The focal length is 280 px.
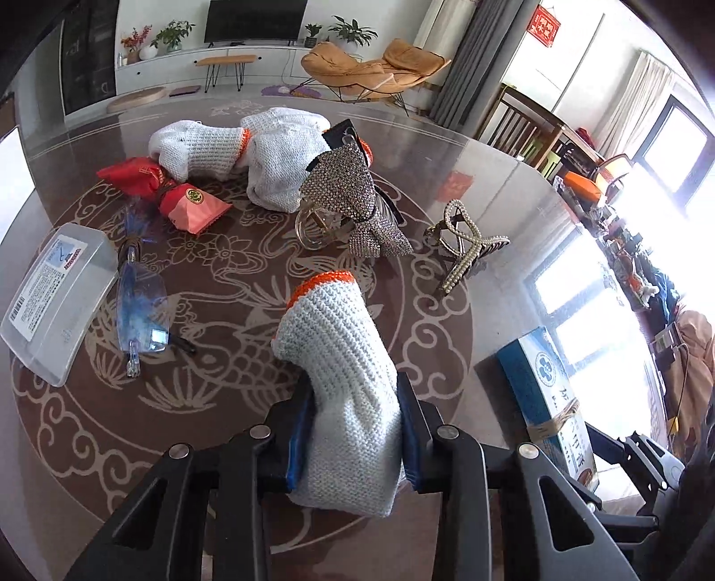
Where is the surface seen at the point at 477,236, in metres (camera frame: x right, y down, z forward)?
(0.098, -0.057, 0.191)

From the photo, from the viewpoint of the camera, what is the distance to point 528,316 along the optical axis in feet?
0.654

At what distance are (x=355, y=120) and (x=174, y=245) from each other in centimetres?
30.9

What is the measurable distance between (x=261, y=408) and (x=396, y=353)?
77mm

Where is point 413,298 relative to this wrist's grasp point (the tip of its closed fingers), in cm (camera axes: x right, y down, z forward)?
(4.1, -4.2, 4.4)

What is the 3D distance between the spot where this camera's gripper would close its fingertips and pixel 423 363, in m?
0.048

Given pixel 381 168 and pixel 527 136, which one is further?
pixel 527 136

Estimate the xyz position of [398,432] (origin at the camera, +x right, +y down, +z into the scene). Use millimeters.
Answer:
(17, 42, 88)

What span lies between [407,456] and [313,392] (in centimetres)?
4.4

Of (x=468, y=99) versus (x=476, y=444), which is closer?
(x=476, y=444)

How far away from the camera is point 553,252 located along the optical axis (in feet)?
0.926

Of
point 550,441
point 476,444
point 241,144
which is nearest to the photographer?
point 476,444

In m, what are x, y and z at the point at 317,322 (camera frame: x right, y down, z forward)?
(-0.013, 0.005, 0.107)

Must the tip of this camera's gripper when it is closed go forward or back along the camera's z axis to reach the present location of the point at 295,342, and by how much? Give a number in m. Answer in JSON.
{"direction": "back", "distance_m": 0.021}

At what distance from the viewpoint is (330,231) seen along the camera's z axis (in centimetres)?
17.7

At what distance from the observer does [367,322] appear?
10.9cm

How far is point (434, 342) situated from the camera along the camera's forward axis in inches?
6.34

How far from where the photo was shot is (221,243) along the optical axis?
0.161 metres

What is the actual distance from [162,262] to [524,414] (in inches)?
9.92

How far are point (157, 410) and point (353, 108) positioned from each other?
1.509ft

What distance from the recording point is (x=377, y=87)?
1.210 meters

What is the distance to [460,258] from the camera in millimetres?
185

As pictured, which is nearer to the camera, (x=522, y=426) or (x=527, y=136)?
(x=522, y=426)

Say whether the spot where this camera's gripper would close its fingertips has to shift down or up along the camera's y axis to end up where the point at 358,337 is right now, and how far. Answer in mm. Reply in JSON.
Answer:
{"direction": "up", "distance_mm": 25}

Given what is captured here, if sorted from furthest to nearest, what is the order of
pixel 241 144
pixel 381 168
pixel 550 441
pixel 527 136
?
pixel 527 136, pixel 381 168, pixel 241 144, pixel 550 441

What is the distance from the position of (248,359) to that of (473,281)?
0.171 m

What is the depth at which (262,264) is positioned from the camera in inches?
6.31
